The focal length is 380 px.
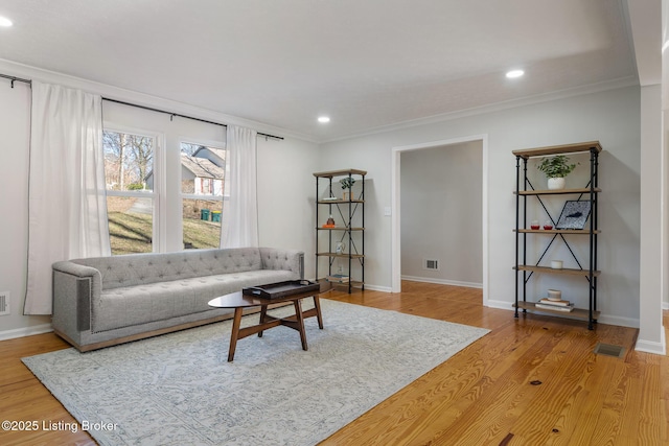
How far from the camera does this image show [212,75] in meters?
3.76

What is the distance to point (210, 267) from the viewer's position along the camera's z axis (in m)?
4.71

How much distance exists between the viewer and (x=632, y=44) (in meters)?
2.85

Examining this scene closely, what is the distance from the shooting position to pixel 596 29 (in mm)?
2865

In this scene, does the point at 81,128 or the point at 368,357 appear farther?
the point at 81,128

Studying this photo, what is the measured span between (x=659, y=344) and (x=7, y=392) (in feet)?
15.9

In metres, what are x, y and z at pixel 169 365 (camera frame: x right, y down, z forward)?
(-1.25, 1.08, 2.88)

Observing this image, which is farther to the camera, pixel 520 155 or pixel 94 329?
pixel 520 155

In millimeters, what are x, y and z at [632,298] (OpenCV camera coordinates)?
(3041, 767, 3859)

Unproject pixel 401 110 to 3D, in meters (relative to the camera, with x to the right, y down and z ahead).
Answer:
(0.88, -1.48, 4.96)

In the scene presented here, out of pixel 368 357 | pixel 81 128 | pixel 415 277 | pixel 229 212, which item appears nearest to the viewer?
pixel 368 357

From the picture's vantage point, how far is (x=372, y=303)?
198 inches

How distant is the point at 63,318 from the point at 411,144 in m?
4.63

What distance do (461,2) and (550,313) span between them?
11.4 feet

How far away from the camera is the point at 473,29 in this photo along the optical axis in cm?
287

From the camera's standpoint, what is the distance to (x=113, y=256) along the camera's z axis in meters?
3.95

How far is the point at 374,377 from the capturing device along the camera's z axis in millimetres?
2666

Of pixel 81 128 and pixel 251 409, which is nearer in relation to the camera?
pixel 251 409

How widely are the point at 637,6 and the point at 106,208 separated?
183 inches

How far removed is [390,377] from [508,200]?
117 inches

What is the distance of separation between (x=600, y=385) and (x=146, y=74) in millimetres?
4609

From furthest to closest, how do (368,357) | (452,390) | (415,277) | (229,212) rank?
(415,277) → (229,212) → (368,357) → (452,390)

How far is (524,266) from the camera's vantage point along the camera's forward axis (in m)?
4.23
